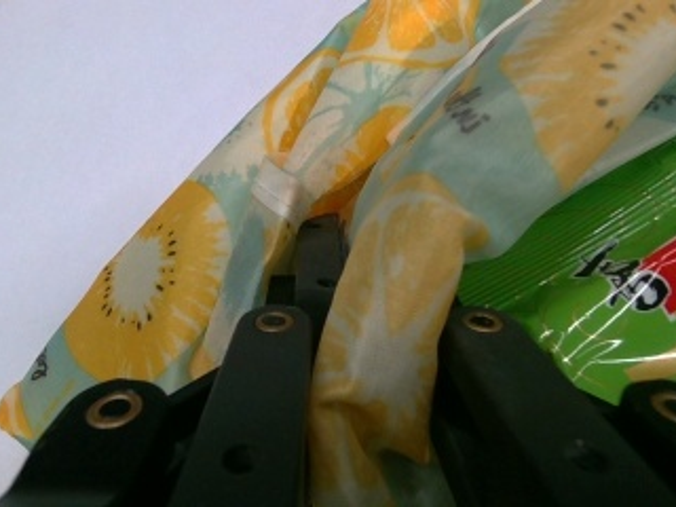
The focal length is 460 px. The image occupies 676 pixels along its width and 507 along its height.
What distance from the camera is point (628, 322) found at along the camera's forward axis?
77 millimetres

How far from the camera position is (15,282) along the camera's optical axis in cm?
13.2

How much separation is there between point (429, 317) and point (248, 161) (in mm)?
53

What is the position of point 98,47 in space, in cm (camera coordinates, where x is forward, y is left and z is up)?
(15.9, 8.5, 7.3)

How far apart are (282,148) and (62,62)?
4.59 inches

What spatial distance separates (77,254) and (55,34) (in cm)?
9.2

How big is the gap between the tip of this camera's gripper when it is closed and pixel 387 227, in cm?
3.7

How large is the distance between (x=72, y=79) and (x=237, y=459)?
0.518 ft

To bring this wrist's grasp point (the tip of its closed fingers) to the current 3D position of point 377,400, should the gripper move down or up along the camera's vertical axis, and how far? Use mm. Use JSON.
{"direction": "down", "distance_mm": 26}

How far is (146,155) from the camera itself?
0.456 feet

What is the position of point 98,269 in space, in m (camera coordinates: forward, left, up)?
(0.129, 0.069, -0.005)

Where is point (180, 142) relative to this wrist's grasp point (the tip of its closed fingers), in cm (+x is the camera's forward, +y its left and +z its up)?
(3.0, 4.9, 2.9)

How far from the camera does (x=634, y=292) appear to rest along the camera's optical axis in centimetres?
8.5

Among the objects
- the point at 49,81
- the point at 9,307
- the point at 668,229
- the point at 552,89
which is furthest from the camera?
the point at 49,81

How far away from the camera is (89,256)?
0.131 meters

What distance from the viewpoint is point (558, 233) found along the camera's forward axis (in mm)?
92

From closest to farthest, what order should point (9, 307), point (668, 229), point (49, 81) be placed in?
point (668, 229)
point (9, 307)
point (49, 81)

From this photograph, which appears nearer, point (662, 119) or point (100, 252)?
point (662, 119)

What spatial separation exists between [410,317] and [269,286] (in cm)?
3.0

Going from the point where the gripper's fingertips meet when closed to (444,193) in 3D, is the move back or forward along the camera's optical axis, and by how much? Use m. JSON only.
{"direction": "back", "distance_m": 0.038}

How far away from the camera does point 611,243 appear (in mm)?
90

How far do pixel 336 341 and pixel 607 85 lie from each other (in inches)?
2.13

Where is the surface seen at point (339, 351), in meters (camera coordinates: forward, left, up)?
(0.069, 0.000, -0.015)

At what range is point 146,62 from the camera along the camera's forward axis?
0.152 m

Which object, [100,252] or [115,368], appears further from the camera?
[100,252]

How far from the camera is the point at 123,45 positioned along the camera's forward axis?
157 millimetres

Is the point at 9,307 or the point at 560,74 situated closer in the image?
the point at 560,74
